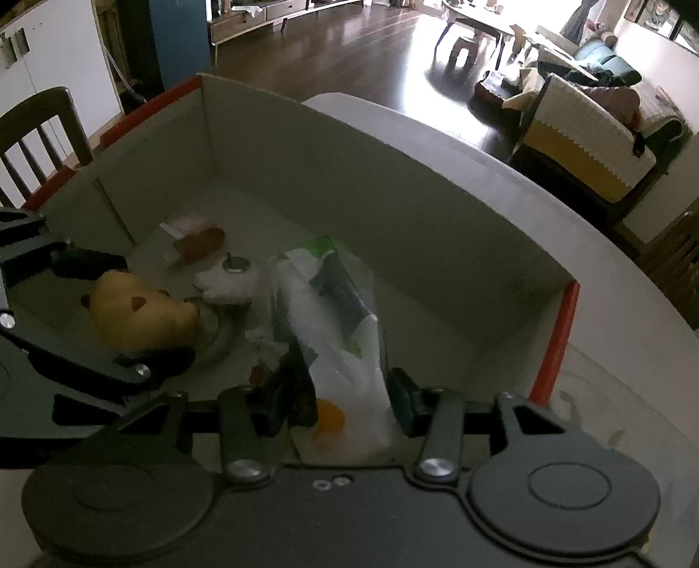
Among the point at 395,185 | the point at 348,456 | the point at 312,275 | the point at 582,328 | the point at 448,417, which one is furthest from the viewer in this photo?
the point at 582,328

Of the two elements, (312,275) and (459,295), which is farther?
(459,295)

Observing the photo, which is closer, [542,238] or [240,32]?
[542,238]

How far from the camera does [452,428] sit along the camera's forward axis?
0.07 meters

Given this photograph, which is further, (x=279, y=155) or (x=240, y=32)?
(x=240, y=32)

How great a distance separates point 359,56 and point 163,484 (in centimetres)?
262.7

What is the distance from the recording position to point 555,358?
0.392ft

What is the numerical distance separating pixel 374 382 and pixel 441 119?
6.529 feet

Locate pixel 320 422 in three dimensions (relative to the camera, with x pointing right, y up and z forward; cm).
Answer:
(-0.8, -3.9, 10.0)

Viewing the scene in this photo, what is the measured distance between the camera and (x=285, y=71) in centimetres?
168.7

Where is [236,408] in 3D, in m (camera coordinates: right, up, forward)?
(-0.028, -0.029, 0.080)

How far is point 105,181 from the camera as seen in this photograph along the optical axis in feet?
0.54

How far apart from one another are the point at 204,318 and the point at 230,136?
0.14 metres

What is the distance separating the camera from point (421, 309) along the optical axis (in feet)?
0.77

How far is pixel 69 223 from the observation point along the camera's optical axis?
0.15 metres

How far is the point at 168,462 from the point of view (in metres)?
0.05

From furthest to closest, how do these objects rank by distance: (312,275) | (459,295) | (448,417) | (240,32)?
(240,32), (459,295), (312,275), (448,417)

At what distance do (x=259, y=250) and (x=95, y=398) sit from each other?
17.3 centimetres

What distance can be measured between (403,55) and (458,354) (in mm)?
2729

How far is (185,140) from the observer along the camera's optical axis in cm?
20.9

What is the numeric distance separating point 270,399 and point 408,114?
1.92 metres

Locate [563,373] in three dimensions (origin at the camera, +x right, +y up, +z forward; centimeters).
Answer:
(19.0, -6.4, 23.2)

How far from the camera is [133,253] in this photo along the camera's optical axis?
9.00 inches
